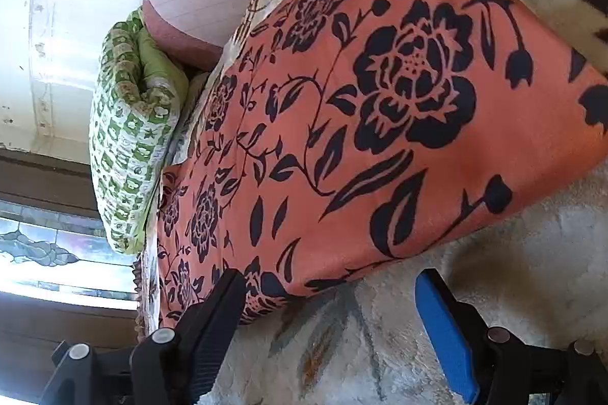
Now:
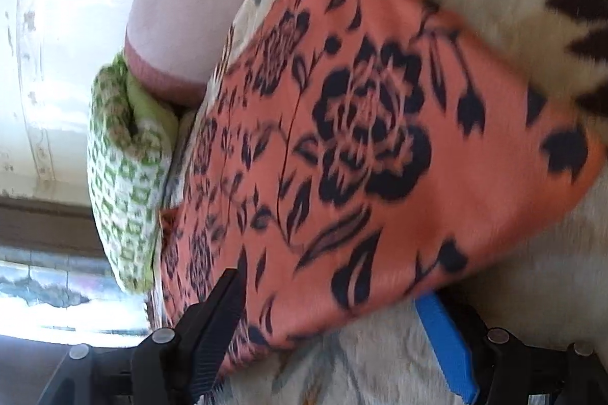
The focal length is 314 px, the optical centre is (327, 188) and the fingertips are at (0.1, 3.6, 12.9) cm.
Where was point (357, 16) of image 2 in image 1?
out of view
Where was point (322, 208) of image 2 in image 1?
[357, 154]
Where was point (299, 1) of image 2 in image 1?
out of view
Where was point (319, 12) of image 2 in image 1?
out of view
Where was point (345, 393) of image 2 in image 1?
[357, 350]
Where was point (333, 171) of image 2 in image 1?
[371, 120]
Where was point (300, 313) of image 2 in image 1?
[329, 255]
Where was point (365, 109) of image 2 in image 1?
[410, 64]
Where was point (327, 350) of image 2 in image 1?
[340, 306]
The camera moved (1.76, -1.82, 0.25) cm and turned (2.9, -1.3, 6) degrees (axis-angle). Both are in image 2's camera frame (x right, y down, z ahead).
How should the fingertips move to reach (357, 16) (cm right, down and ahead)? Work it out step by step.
Same point in image 1: out of view, so can't triangulate
Depth ≈ 12.5 cm
Right of the camera ≈ 1.3 cm
Down from the camera ≈ -7.7 cm
From the fingertips = (right, down, depth) − fingertips = (1.3, -7.7, 12.5) − (0.1, 3.6, 12.9) = (1.2, -11.3, -0.4) cm
Is that point where the fingertips would close? no
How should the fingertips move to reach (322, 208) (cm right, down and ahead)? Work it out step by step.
Same point in image 1: (357, 154)
Lens distortion: small
Corrected for the turn = (357, 154) rotated by (-2.9, 1.3, -6) degrees = (361, 167)
Parallax in y = 167 − 208 = -41 px
Pixels from centre = 167 − 188 = -21 px
Depth = (focal length × move down − pixels from centre × move ahead) / parallax = (314 × (-1.82) − (-21) × 0.25) / (-41) = (-571.48 − (-5.25)) / (-41) = -566.23 / (-41) = 13.8 cm
Right of the camera = (x − centre x) × depth / focal length = (322 − 327) × 13.8 / 314 = -0.2 cm
Down from the camera = (y − centre y) × depth / focal length = (208 − 188) × 13.8 / 314 = 0.9 cm
From the fingertips = (right, down, depth) − fingertips = (-0.2, 0.9, 13.8) − (0.1, 3.6, 12.9) = (-0.3, -2.7, 0.9) cm
Is that point where the fingertips would close? no
